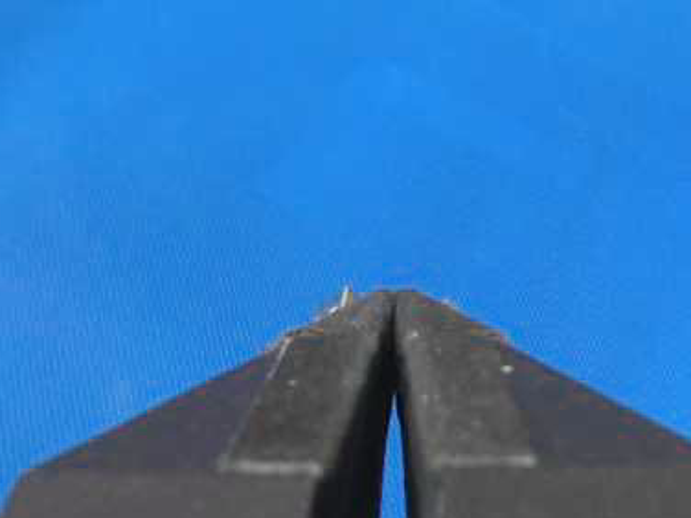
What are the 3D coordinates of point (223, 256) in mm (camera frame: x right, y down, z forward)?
(-29, -1, 289)

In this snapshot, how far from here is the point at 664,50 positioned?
379 millimetres

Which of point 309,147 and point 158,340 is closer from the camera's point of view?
point 158,340

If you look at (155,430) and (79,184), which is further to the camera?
(79,184)

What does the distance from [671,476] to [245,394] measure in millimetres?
41

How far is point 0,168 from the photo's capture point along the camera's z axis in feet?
0.968

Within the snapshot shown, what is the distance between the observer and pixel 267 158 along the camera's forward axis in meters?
0.314

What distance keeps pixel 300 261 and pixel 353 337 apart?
170 millimetres

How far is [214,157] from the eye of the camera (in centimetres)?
31.1

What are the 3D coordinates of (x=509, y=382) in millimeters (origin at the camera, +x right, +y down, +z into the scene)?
(15, 11, 108)

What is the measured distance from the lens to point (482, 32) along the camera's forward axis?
36.7 centimetres

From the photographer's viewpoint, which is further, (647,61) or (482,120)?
(647,61)

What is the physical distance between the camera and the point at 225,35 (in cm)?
34.3

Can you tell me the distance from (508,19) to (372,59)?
0.053 meters

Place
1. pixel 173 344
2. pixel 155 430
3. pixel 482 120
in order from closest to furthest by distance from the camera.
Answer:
1. pixel 155 430
2. pixel 173 344
3. pixel 482 120

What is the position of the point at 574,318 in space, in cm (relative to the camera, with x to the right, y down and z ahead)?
(5.7, 1.5, 29.7)

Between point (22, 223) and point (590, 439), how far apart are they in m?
0.209

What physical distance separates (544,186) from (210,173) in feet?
0.300

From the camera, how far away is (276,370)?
0.384 feet

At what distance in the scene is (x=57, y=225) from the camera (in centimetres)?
28.6

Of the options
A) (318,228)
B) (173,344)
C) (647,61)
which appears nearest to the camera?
(173,344)

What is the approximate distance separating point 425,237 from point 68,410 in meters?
0.101

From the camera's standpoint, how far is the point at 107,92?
319mm
